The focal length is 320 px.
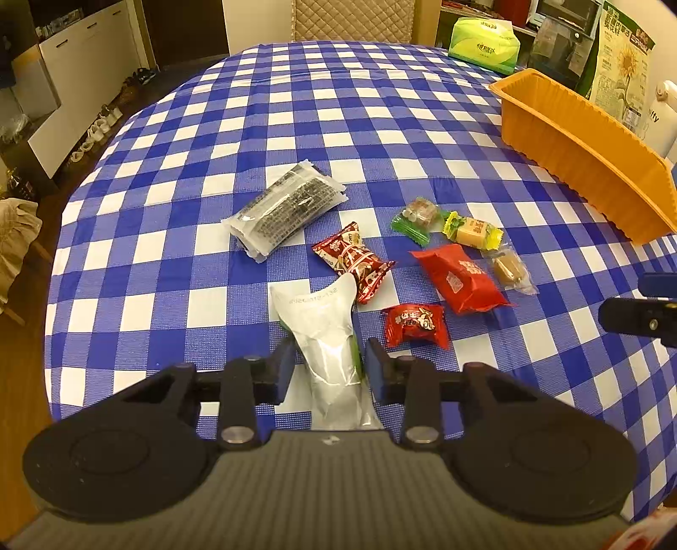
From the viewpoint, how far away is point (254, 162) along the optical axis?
26.9cm

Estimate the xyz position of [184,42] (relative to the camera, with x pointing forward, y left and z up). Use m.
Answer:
(2.146, 1.353, 2.094)

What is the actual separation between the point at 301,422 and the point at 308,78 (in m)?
0.407

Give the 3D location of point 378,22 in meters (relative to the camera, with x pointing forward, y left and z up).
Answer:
(0.842, -0.167, 0.850)

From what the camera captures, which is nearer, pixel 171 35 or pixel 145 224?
pixel 145 224

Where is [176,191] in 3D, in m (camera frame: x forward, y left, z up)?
(0.249, 0.135, 0.066)

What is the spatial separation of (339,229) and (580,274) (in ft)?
0.700

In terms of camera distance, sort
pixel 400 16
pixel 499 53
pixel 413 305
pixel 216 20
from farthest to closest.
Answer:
pixel 216 20 > pixel 400 16 > pixel 499 53 > pixel 413 305

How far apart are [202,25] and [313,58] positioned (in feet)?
8.761

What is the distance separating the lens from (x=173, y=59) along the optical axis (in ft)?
7.472

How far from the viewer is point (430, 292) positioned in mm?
202

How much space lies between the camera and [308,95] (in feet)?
1.139

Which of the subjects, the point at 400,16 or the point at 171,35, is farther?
the point at 171,35

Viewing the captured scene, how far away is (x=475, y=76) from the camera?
16.78 inches

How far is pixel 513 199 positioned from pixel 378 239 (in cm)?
14.6

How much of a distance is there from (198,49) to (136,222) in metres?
3.022

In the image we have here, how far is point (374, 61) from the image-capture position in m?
0.429

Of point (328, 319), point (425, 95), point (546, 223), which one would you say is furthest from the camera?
point (425, 95)

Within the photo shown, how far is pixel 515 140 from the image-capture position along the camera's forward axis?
292 millimetres

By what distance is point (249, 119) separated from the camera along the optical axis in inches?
12.46

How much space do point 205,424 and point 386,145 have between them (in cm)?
27.5

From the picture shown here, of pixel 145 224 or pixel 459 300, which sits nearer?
pixel 459 300

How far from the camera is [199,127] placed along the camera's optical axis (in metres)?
0.312
